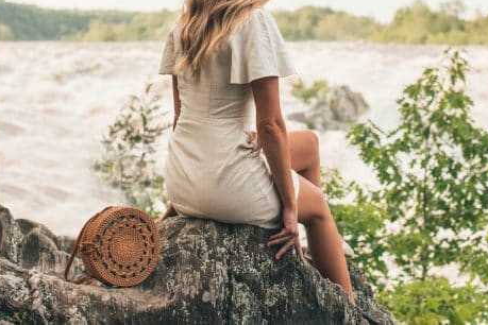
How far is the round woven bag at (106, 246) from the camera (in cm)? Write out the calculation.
Opposite edges: (70, 255), (159, 255)
Actual size ≈ 28.6 cm
Apparent size = 159 − 70 = 89 px
Focal length ≈ 790 px
Depth = focal length × actual size / apparent size = 790 × 28.6 / 89 = 253.9 cm
